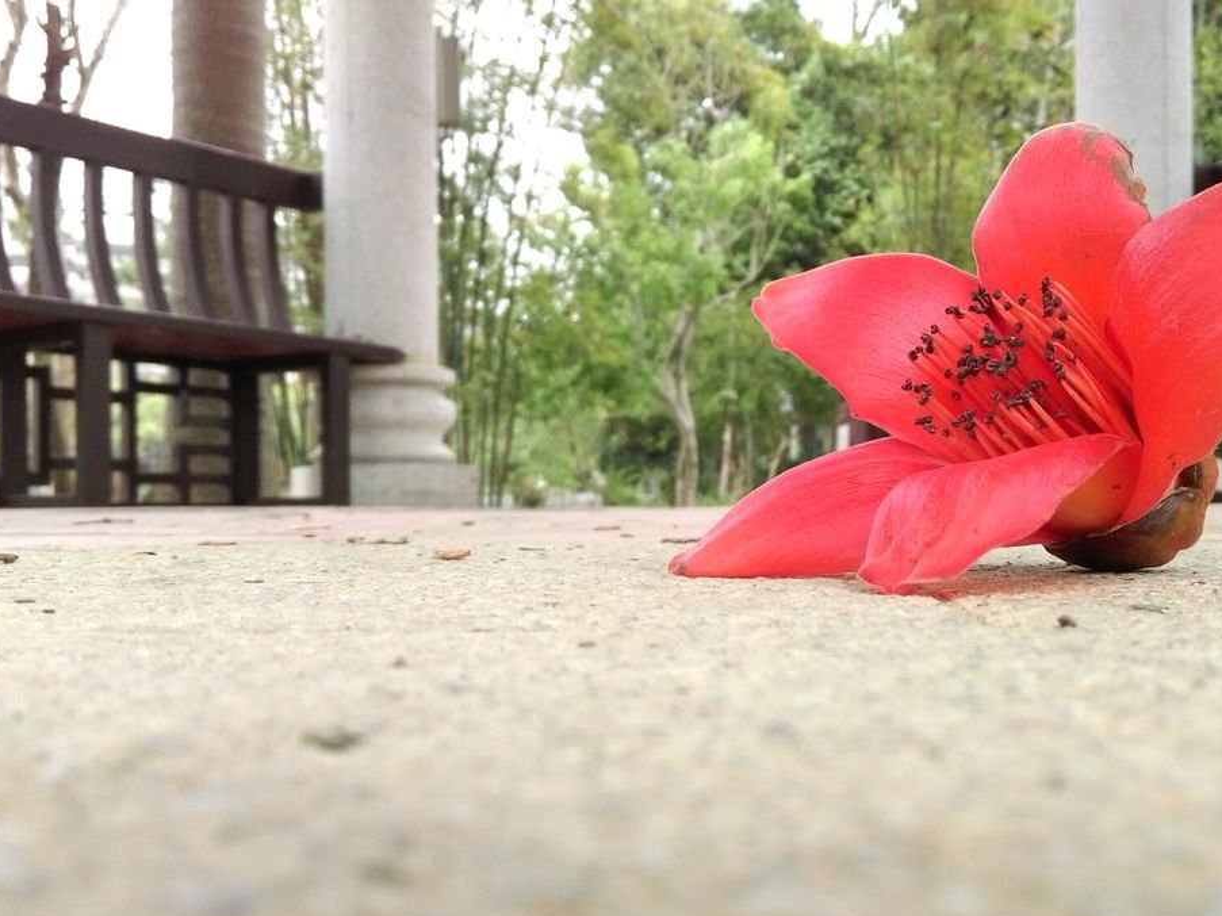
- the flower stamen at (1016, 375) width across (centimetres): 2.7
